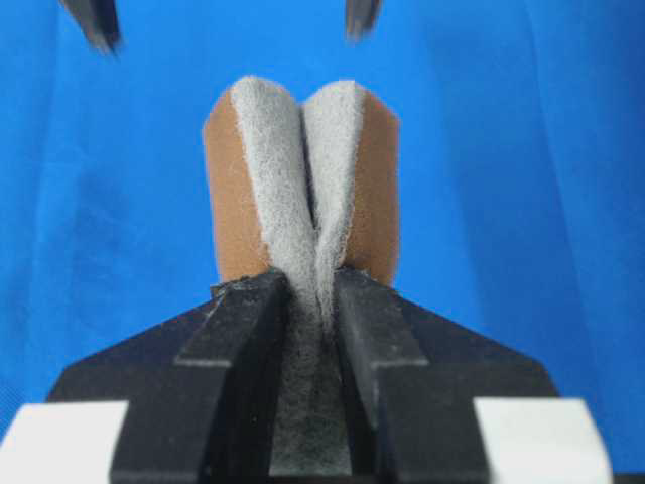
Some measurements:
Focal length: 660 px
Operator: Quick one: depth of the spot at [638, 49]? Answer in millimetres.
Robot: About 411mm
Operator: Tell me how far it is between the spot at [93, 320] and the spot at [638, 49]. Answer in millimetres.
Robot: About 361mm
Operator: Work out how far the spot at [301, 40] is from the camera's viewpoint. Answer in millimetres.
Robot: About 391mm
